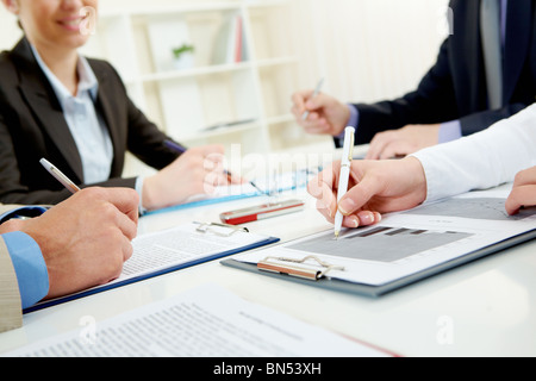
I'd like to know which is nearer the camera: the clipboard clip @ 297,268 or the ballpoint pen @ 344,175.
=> Should be the clipboard clip.
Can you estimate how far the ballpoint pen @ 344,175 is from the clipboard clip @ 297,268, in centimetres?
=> Just about 20.5 cm.
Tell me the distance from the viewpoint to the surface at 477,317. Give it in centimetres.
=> Roughly 68.5 cm.
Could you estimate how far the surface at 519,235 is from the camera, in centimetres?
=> Roughly 82.4 cm.
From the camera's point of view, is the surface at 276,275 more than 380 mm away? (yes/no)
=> yes
